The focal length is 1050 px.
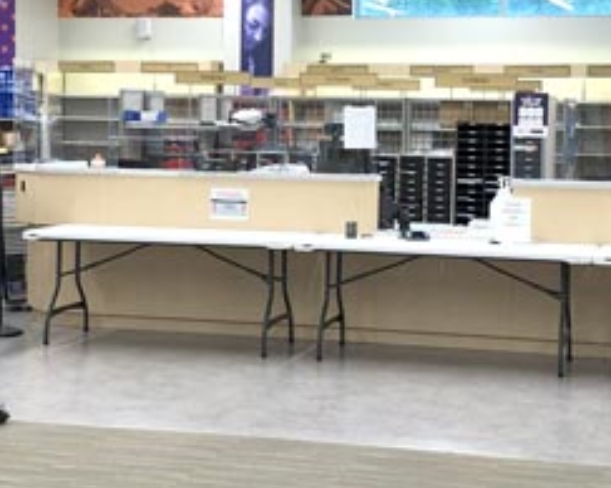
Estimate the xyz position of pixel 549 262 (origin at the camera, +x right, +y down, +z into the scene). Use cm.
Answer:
(161, 13, 682)

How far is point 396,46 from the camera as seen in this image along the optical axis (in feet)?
47.6

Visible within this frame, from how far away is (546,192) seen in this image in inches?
265

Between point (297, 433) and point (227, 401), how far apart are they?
76 cm

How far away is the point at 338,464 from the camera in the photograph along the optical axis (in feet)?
15.6

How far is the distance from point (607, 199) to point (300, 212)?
2.11m

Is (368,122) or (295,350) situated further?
(368,122)

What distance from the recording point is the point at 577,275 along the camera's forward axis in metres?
6.69

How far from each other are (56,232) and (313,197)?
1708 millimetres

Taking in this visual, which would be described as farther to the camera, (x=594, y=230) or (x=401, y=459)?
(x=594, y=230)

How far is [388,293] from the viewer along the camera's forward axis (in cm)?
715

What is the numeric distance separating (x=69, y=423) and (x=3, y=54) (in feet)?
35.1

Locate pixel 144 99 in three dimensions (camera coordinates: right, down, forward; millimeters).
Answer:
(-2067, -1900, 13929)

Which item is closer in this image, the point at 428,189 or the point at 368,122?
the point at 368,122

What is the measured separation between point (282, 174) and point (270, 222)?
411 millimetres

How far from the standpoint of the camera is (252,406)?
5.78m

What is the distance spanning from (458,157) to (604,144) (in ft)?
7.08

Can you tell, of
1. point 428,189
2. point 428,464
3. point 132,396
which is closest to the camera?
point 428,464

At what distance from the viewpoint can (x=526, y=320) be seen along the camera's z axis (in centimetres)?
682

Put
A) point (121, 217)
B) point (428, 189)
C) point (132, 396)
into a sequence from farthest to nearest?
point (428, 189) → point (121, 217) → point (132, 396)

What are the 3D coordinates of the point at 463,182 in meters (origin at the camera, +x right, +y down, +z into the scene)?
(1.75, -0.68, 11.44)

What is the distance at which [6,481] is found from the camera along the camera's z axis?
468 cm

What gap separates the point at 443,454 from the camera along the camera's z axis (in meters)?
4.85
